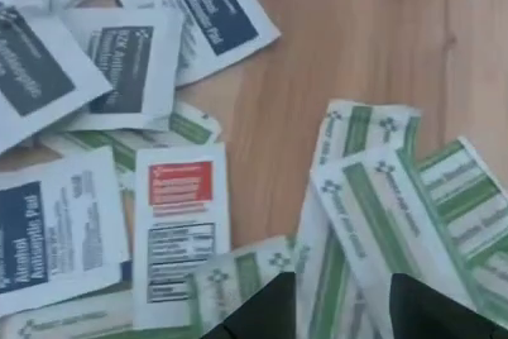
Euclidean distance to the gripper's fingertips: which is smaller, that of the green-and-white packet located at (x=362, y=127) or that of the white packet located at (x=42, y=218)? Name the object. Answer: the green-and-white packet
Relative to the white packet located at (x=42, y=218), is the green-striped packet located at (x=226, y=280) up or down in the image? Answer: down
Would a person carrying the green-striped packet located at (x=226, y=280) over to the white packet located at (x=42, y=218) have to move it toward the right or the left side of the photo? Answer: left
